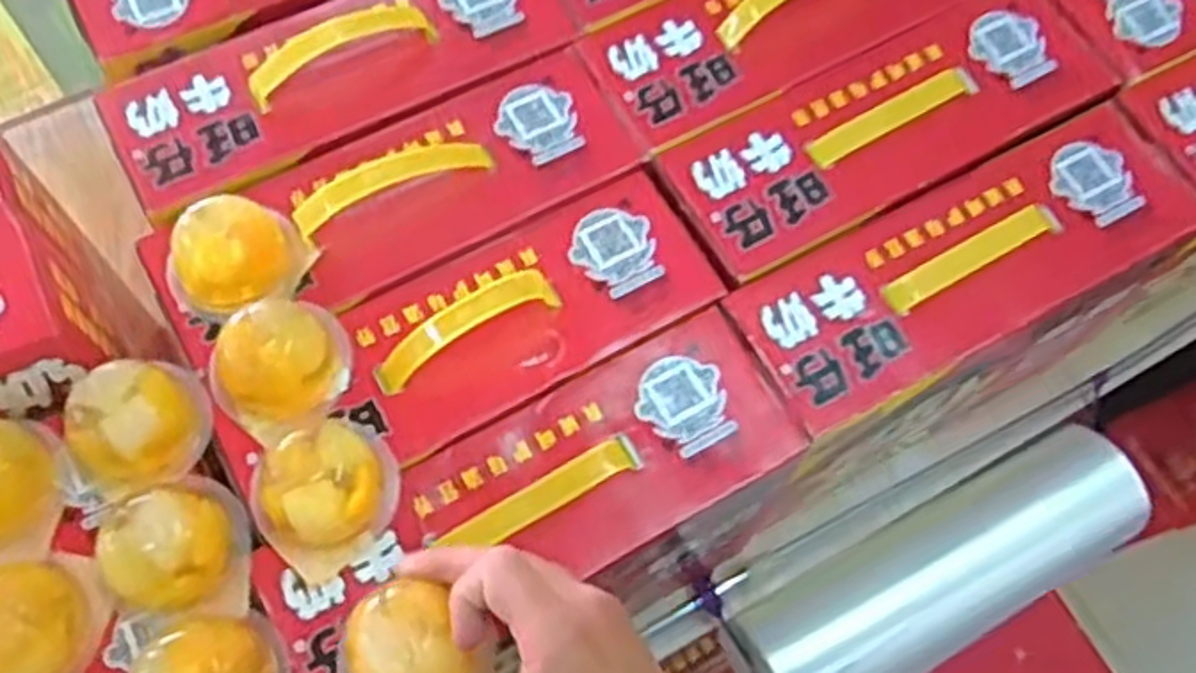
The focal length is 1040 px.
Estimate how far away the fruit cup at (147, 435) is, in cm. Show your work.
Edge pixels: (63, 427), (211, 427)
True span: about 7.2 cm
Span in pixels = 211 - 63 = 148 px
Distance from the camera = focal length * true span / span in pixels = 1040 * 7.2 / 148 = 50.6 cm
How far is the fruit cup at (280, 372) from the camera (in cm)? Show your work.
Edge pixels: (272, 297), (272, 445)
True span: about 7.3 cm
Span in pixels = 445 - 297 = 148 px
Distance from the camera = focal length * true span / span in pixels = 1040 * 7.3 / 148 = 51.3 cm
